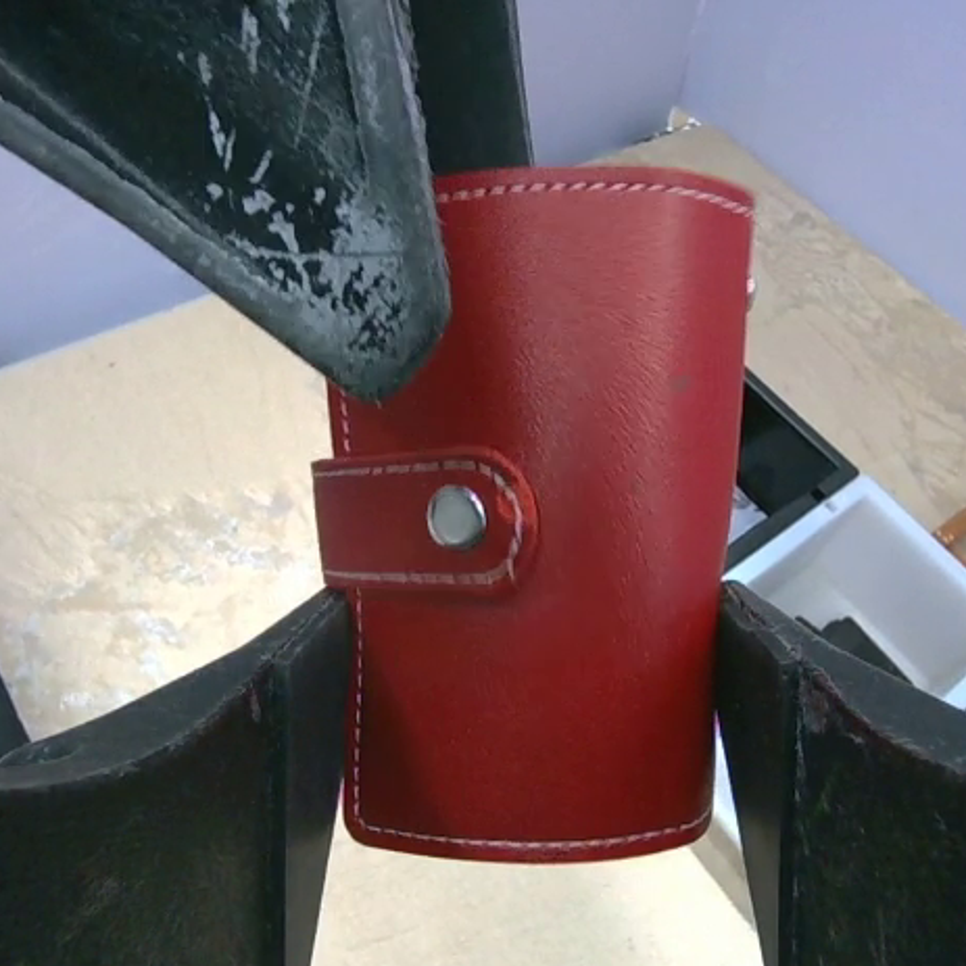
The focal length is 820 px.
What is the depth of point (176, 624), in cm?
44.0
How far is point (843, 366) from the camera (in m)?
0.62
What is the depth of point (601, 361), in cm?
11.5
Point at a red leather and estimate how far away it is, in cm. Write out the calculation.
Position in the image: (535, 714)
Opposite edges: (501, 858), (546, 169)
Size in the image = sqrt((546 - 501)**2 + (858 - 169)**2) = 690 px
Actual size ~ 9.9 cm
Distance from the camera = focal length * actual size / size in the image = 820 * 9.9 / 690 = 11.8 cm
